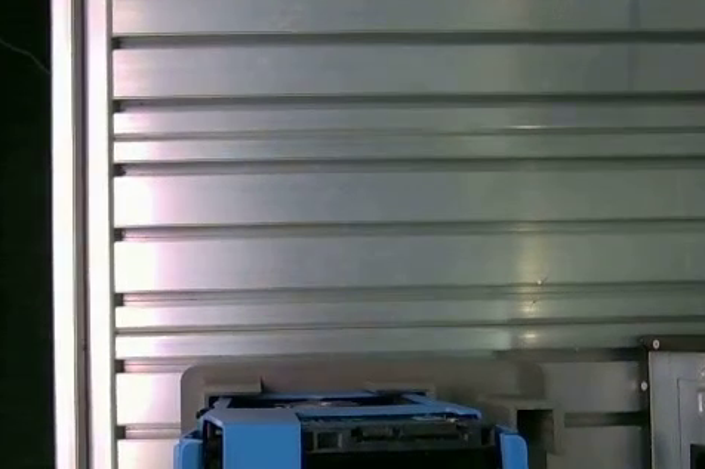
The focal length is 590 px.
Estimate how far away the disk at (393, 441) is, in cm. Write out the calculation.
Real size ≈ 11.4 cm
Edges: (180, 440), (526, 443)
Apparent size = √((526 - 180)² + (443 - 440)²) = 346 px
Depth = focal length × real size / apparent size = 590 × 11.4 / 346 = 19.4 cm
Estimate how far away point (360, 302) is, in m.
0.36
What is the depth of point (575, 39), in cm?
36.4
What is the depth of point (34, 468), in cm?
116.4
